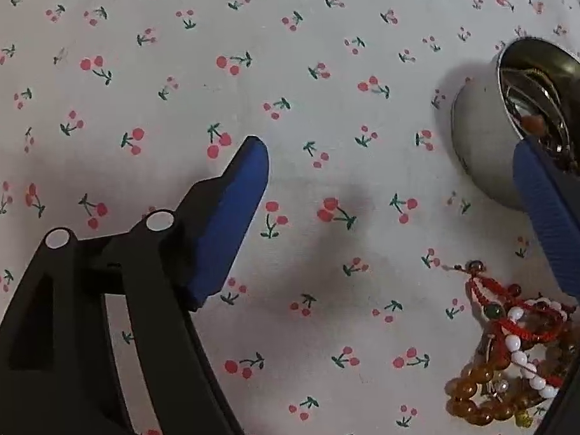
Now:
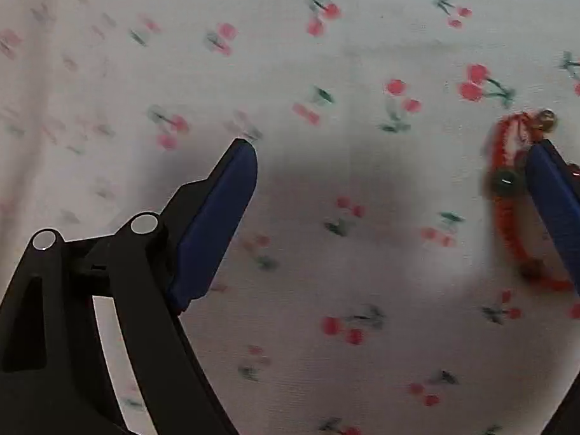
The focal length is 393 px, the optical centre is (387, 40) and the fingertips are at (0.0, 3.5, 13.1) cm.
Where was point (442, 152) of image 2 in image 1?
[302, 253]
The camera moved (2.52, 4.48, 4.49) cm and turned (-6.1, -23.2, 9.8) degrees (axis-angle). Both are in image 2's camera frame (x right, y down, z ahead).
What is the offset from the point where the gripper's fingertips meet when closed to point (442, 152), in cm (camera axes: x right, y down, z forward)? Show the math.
In image 1: (302, 253)
Lens distortion: too large to triangulate
Estimated depth ≈ 12.2 cm
Right of the camera ≈ 1.8 cm
Down from the camera ≈ 3.6 cm
Offset = (right, down, depth) - fingertips = (1.8, 3.6, 12.2) - (0.0, 3.5, 13.1) = (1.8, 0.1, -0.9) cm
Would closing now pinch that exact spot? yes
